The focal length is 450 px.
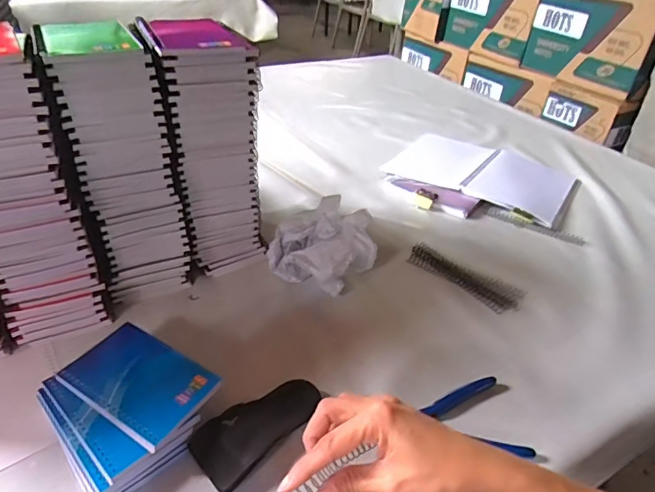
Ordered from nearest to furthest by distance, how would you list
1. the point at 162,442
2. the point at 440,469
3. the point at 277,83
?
the point at 440,469, the point at 162,442, the point at 277,83

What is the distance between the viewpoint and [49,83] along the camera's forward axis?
387mm

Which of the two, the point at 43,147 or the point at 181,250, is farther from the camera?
the point at 181,250

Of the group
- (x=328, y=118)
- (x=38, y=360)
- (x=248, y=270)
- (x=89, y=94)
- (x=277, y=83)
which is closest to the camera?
(x=89, y=94)

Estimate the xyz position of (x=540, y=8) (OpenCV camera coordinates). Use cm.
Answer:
(70.5, -78.6, 150.2)

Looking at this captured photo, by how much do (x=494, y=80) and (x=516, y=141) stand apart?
90.9 centimetres

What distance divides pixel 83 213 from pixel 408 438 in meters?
0.38

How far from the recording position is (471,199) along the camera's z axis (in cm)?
74.4

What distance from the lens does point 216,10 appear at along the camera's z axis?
2164 millimetres

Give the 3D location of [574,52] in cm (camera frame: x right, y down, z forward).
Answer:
(77.8, -60.8, 142.7)

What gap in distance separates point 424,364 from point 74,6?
2.16 m

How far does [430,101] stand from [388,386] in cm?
89.2

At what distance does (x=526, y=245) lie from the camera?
2.184 feet

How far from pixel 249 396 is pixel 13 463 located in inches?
8.02

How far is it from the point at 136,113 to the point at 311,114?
0.64 meters

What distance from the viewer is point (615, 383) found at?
47.2cm

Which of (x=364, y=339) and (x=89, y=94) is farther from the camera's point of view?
(x=364, y=339)

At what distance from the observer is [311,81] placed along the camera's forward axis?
4.084 feet

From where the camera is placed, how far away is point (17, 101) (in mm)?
373

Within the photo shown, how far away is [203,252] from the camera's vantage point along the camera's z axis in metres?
0.57

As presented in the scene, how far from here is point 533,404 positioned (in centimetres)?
44.5

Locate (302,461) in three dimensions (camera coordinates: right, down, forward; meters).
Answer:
(-0.017, 0.142, 0.300)

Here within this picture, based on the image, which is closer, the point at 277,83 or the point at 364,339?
the point at 364,339
